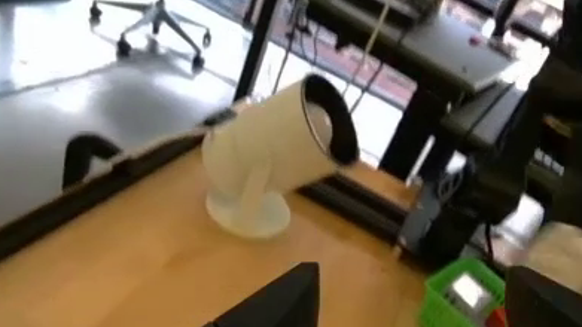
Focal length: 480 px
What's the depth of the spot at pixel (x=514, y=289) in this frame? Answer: 9.3 centimeters.
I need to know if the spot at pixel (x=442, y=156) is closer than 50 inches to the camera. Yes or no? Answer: Yes
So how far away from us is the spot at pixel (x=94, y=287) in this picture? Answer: Its depth is about 45.4 centimeters.
